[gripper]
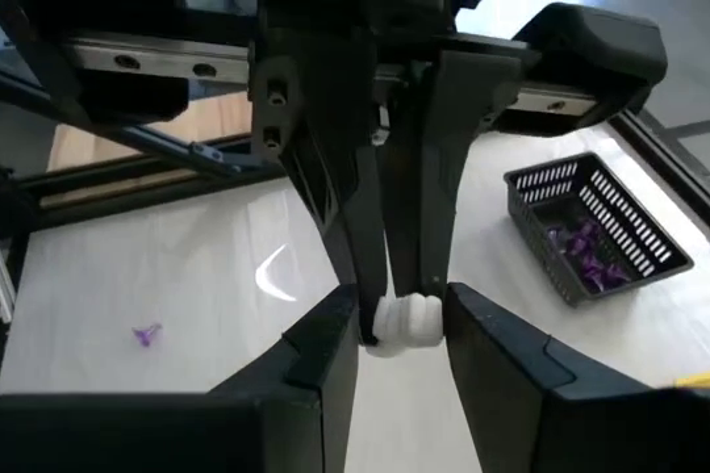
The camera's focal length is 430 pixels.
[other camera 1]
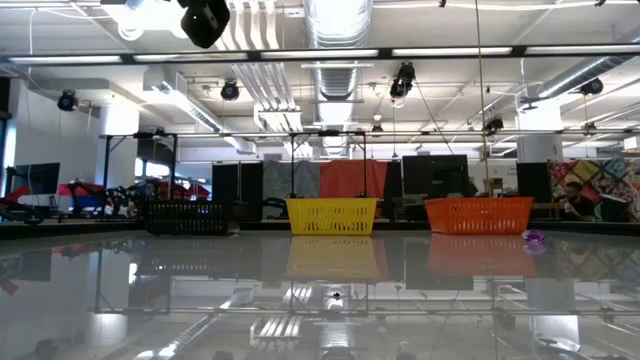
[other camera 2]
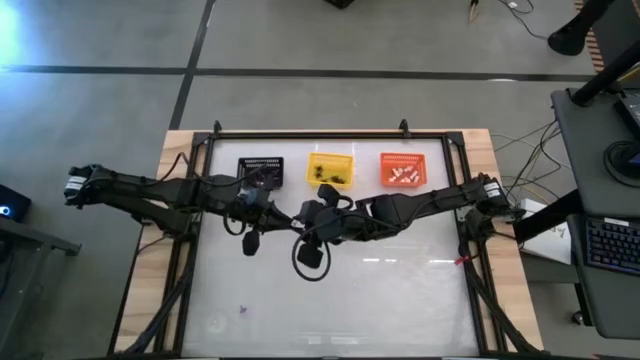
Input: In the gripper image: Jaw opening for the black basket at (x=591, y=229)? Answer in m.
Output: around 0.114 meters
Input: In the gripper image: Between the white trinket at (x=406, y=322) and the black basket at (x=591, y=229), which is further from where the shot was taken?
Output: the black basket
